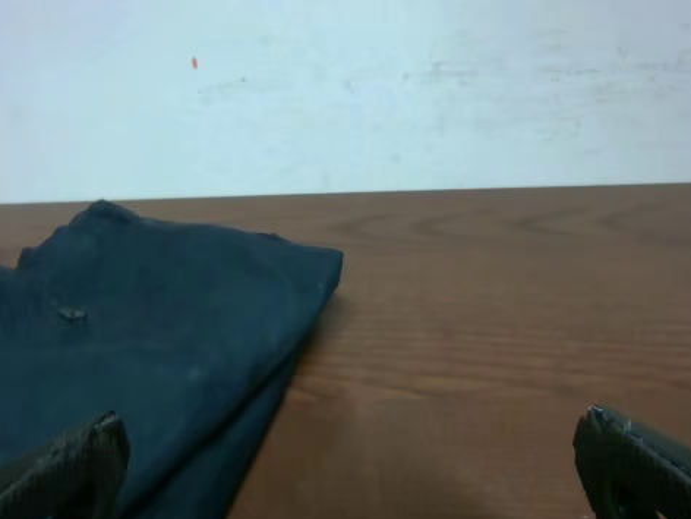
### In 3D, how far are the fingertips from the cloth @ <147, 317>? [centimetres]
24.2 centimetres

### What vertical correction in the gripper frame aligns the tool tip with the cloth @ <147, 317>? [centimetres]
9.0 centimetres down

